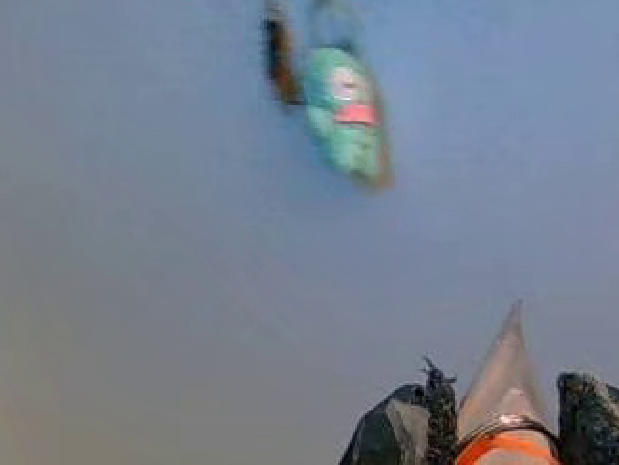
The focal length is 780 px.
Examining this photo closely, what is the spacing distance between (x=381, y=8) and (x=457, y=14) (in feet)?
0.15

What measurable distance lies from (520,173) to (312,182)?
0.447ft

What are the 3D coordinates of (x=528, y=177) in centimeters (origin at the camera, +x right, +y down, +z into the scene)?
(14.0, -3.6, 48.7)

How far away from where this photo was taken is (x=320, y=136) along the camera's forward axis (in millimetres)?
497

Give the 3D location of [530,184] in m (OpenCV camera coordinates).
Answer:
(0.141, -0.031, 0.487)

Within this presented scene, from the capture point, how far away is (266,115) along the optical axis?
1.717 ft

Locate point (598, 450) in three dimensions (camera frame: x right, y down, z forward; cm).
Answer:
(3.3, 2.5, 8.3)

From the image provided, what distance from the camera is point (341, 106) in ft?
1.58

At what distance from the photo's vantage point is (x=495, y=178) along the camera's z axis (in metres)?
0.49

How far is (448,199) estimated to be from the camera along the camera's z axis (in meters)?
0.50

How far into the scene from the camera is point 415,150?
49.9 centimetres

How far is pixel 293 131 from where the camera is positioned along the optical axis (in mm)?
517

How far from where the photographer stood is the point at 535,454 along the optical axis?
0.11 m

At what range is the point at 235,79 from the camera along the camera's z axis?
1.720 feet
